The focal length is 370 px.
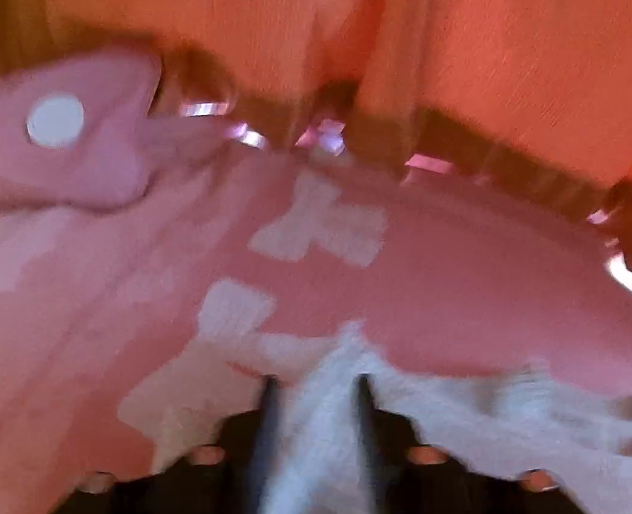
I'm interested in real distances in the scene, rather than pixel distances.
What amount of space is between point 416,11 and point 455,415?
0.25m

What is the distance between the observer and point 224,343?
189 mm

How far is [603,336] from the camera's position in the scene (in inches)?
9.13

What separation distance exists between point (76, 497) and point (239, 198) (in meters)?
0.25

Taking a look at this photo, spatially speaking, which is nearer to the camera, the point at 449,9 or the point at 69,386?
the point at 69,386

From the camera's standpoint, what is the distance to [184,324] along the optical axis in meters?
0.19

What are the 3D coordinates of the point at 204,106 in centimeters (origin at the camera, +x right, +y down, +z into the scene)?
(-10.2, -14.0, 31.3)

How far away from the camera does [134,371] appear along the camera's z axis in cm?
16.6

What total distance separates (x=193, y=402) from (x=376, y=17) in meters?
0.27

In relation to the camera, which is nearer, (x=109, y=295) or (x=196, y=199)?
(x=109, y=295)

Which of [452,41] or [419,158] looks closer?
[452,41]

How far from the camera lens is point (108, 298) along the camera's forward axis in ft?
0.65

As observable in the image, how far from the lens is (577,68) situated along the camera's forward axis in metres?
0.21

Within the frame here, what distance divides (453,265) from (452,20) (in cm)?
18.3

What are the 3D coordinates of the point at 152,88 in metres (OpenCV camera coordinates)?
(-0.135, -0.143, 0.265)

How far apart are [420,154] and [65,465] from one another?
36.5 cm

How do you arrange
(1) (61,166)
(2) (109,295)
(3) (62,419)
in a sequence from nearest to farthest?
(3) (62,419) < (2) (109,295) < (1) (61,166)

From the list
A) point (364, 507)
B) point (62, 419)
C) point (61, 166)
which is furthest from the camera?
point (61, 166)

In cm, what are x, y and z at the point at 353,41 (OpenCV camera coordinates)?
(2.8, -16.2, 24.5)

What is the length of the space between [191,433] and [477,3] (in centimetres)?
31.1

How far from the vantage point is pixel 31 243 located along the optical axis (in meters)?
0.21

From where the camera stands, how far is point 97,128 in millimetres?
245

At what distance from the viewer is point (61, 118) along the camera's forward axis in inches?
9.02
